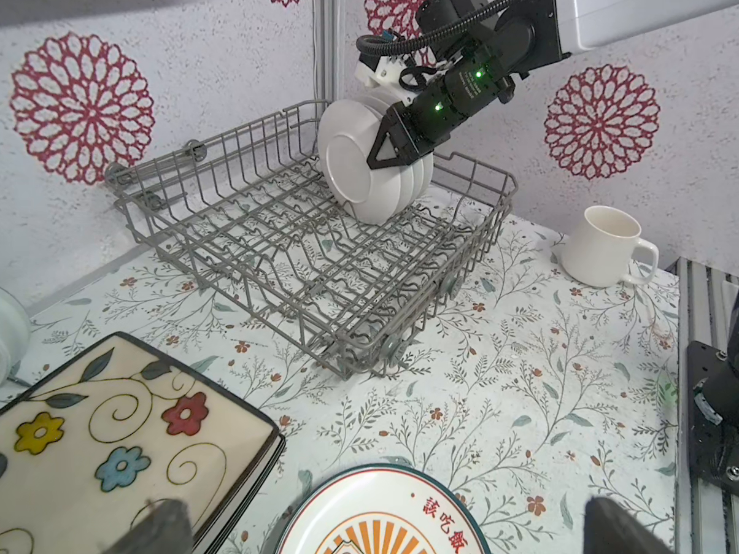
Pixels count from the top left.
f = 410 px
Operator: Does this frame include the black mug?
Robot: No.
